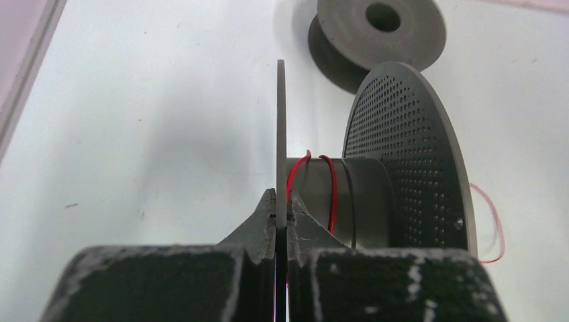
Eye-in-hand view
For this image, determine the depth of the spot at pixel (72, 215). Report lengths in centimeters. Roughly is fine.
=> 33 cm
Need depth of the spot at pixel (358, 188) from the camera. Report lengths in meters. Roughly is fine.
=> 0.16 m
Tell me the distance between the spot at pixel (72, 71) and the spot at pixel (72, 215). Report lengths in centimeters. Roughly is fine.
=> 20 cm
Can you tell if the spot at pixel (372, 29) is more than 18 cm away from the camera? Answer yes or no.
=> yes
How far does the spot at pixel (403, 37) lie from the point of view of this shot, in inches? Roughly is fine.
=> 16 in
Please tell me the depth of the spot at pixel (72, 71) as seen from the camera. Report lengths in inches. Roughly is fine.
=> 15 in
